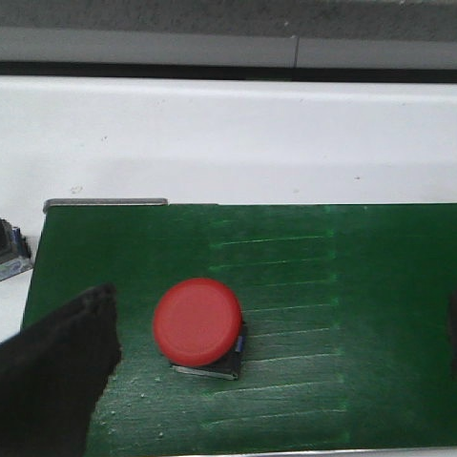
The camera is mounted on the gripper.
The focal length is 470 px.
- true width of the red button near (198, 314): 4.3 centimetres
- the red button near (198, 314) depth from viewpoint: 22.7 centimetres
